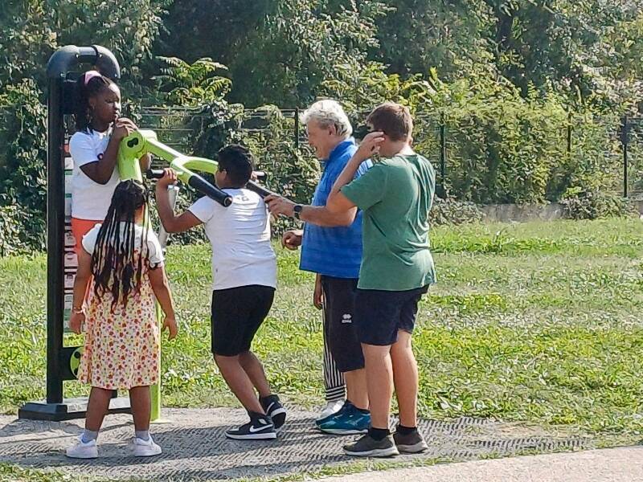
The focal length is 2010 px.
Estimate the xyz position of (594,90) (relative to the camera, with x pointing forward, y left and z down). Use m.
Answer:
(56.41, -7.66, -4.23)

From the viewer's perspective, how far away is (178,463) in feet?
33.5

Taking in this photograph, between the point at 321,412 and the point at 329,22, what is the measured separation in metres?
34.5

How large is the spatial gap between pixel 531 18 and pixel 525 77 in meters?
1.75

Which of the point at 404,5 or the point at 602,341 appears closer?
the point at 602,341

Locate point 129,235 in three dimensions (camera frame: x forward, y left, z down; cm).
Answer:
(1024, 98, -3)

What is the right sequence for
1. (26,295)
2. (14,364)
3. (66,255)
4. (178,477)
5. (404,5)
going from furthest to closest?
1. (404,5)
2. (26,295)
3. (14,364)
4. (66,255)
5. (178,477)

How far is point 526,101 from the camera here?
46.6 m

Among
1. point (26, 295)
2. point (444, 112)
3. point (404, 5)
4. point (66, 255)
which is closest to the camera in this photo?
point (66, 255)

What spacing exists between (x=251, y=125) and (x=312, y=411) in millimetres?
21789

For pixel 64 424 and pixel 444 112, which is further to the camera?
pixel 444 112

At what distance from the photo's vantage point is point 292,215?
1073 centimetres

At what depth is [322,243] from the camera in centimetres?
1140

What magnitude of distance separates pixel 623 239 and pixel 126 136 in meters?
21.9

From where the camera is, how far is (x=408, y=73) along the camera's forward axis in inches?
2069

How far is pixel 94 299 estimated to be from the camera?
10.4 metres

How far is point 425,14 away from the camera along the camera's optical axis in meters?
51.8

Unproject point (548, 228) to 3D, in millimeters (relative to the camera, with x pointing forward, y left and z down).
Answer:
(36322, -4104, -225)

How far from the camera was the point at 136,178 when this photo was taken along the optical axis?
1111cm

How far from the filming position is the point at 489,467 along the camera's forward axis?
976 cm

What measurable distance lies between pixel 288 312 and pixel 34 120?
1079 centimetres

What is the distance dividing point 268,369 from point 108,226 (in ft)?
14.5

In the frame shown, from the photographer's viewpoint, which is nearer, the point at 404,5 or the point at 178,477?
the point at 178,477
